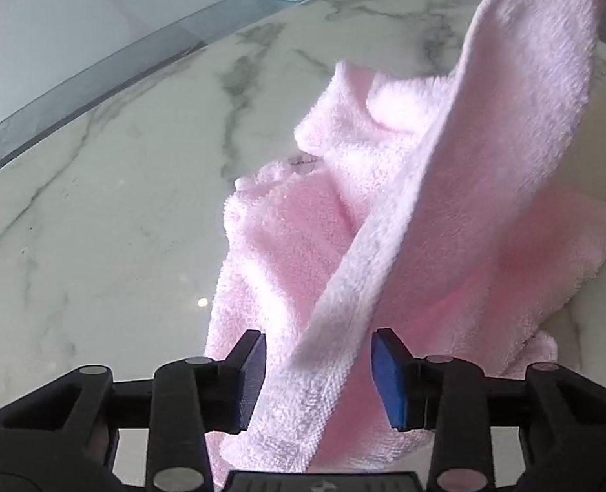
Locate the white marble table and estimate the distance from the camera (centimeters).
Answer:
[52,235], 32.9 centimeters

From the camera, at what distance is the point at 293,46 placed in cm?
43.3

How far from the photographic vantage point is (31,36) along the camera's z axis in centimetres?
106.0

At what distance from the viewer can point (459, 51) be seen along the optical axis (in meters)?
0.400

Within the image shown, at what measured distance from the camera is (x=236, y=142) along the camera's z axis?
36.0cm

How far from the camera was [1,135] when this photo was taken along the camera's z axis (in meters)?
1.106

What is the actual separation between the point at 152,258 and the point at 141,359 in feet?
0.234

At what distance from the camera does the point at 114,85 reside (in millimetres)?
1146

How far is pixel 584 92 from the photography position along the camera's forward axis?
0.432 ft

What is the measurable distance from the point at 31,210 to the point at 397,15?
39.4 centimetres

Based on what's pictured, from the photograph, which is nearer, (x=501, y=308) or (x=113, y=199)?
(x=501, y=308)

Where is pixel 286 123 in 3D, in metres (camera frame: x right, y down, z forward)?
(-0.013, -0.095, 0.365)

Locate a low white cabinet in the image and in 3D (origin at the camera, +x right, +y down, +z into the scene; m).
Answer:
(8, 34), at (-0.786, -0.547, 1.013)

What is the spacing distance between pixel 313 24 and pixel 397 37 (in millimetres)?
90

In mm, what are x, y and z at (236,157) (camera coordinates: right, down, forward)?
(-49, -65, 349)

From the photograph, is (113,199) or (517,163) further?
(113,199)

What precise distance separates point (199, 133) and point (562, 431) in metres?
0.349

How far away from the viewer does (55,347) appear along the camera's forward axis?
0.272 metres

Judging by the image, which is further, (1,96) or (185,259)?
(1,96)

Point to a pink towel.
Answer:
[414,209]
